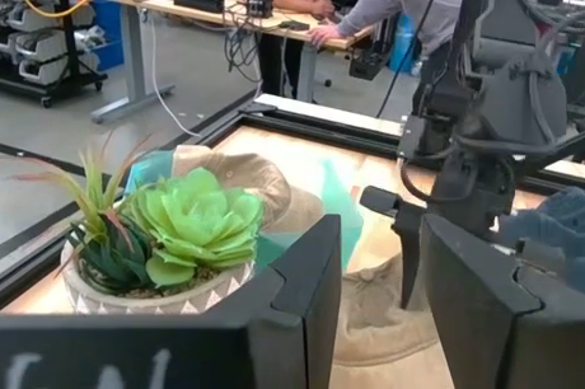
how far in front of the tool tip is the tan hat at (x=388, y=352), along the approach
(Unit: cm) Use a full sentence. Along the tool axis, the tan hat at (x=388, y=352) sits beyond the tool tip by 16.7cm.
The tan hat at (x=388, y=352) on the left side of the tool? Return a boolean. false
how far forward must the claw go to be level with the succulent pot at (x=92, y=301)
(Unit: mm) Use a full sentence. Moving straight along its axis, the tool tip reaches the level of the succulent pot at (x=92, y=301) after 112mm.
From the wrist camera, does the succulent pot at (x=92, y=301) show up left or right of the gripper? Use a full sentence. From the hand's current position, the succulent pot at (x=92, y=301) is to the left.
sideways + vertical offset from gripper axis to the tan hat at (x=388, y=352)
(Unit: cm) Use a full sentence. To line the gripper up with the tan hat at (x=388, y=352) in its own frame, it should move 2.4cm to the right and 20.5cm down.
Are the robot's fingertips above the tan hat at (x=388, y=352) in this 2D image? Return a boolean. True.
